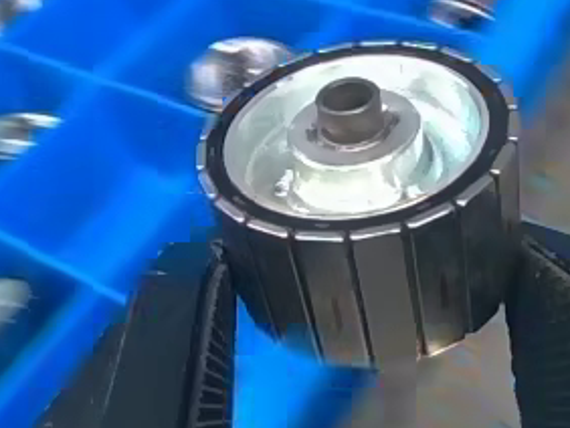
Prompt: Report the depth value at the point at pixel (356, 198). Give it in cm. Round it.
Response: about 8 centimeters

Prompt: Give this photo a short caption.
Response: Gripper holding a round metal part

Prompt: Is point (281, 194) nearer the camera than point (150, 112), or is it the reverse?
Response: point (281, 194)

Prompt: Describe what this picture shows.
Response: Two black gripper fingers hold a round metal part with a ring of dark segments around its outside, above a blue surface with raised dividers and some blurry shiny objects.

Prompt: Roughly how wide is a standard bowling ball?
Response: About 22 cm (8.5 inches)

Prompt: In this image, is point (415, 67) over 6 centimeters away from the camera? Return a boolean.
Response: true

